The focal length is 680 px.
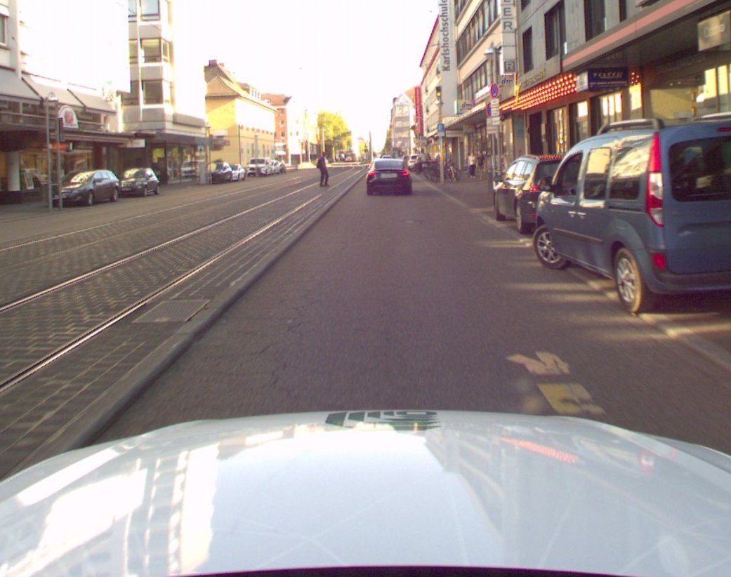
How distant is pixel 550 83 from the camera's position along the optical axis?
63.8ft

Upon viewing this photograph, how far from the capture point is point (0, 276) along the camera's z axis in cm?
958

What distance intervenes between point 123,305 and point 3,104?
27.9m

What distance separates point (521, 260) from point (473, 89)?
129 ft

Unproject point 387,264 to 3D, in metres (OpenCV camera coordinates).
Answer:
(0.32, -0.36, 9.66)

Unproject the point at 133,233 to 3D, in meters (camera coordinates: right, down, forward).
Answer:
(-4.95, -1.21, 14.68)

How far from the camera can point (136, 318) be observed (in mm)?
6539

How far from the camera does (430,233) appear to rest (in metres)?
13.5

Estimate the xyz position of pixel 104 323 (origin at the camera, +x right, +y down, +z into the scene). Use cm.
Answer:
(-242, 28, 656)

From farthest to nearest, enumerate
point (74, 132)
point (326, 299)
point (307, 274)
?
point (74, 132) > point (307, 274) > point (326, 299)

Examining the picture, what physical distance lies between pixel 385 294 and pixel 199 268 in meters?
3.19

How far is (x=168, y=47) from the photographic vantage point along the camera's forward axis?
171 ft

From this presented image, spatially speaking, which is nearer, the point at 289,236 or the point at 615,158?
the point at 615,158

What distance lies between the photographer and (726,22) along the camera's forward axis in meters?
9.23

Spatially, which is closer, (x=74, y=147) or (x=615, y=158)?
(x=615, y=158)

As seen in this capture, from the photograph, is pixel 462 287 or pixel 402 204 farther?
pixel 402 204

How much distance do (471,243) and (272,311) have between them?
5540 mm

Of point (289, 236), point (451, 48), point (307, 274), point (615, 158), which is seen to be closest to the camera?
point (615, 158)

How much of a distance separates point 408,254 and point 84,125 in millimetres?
32880

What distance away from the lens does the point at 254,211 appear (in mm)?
19485

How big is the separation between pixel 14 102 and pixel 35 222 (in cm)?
1274

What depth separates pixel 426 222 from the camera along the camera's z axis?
15711mm

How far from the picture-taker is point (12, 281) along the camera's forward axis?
9138mm
